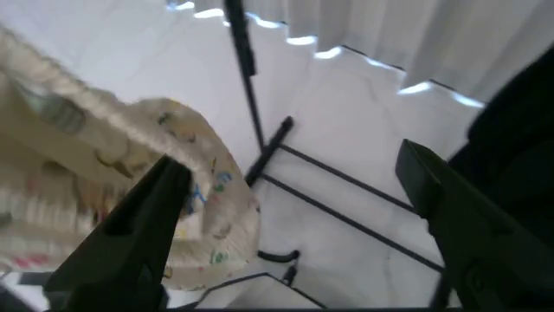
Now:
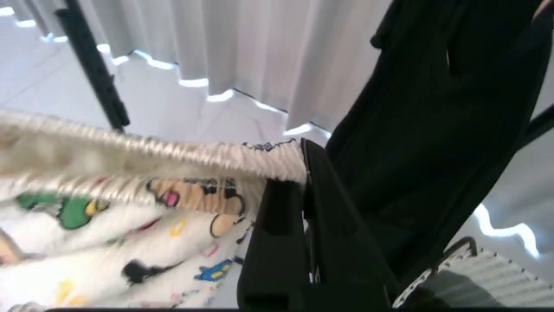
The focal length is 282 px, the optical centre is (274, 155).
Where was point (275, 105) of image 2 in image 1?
[389, 61]
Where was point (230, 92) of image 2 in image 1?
[338, 49]
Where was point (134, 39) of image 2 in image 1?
[244, 0]
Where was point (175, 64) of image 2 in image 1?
[281, 23]
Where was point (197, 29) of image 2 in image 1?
out of view
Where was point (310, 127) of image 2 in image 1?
[429, 86]
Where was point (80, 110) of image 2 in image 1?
[199, 71]
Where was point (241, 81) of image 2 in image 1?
[351, 37]
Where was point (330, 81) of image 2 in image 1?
[467, 26]
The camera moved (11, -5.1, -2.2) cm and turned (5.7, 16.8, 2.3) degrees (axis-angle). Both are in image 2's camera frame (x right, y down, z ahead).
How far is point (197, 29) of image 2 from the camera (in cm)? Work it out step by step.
Same point in image 1: out of view, so can't triangulate
Estimated depth ~ 122.2 cm
